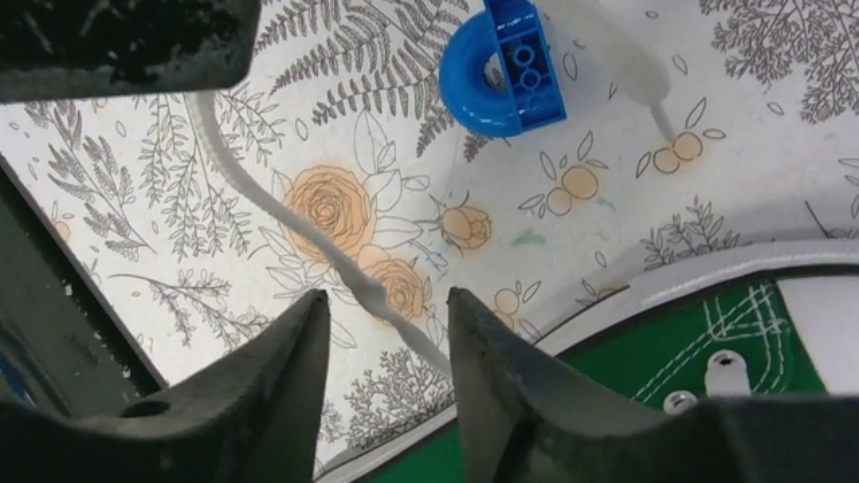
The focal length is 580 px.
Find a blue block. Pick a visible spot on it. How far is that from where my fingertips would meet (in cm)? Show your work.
Where the fingertips would meet: pixel (387, 300), depth ≈ 14.9 cm
Blue block: pixel (501, 31), depth ≈ 19.5 cm
Ahead = object depth - fingertip depth = 19.5 - 14.9 = 4.6 cm
Right of the fingertips ≈ 3.8 cm
Down from the fingertips ≈ -8.5 cm
Straight-line distance = √(ahead² + right² + down²) = √(4.6² + 3.8² + (-8.5)²) = 10.4 cm
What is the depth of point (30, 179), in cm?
28.0
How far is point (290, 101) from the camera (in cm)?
23.7
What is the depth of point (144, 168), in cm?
26.1
